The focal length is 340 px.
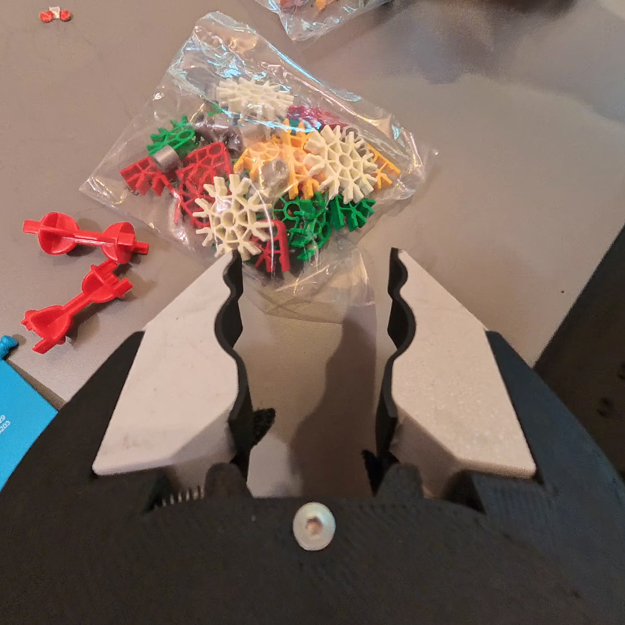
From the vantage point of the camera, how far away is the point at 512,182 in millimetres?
196

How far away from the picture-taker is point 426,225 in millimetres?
185

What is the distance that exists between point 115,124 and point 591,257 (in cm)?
27.2

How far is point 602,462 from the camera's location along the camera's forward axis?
0.063 m

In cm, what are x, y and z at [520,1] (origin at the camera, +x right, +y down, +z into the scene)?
(13.9, -21.0, 21.3)

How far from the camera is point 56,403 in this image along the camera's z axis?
0.152 m

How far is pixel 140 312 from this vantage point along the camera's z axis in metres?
0.161

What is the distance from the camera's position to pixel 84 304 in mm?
147

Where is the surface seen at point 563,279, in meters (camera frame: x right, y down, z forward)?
(0.142, -0.020, 0.192)

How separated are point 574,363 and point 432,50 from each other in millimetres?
197

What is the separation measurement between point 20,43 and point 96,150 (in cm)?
7.0

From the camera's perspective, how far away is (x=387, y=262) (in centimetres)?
18.0

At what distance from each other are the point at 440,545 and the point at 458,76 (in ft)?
0.801

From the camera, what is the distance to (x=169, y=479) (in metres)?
0.064

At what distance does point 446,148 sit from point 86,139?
19.3 centimetres

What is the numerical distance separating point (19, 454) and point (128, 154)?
0.140 meters

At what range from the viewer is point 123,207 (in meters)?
0.164

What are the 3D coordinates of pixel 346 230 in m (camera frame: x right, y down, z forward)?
(0.017, -0.043, 0.171)
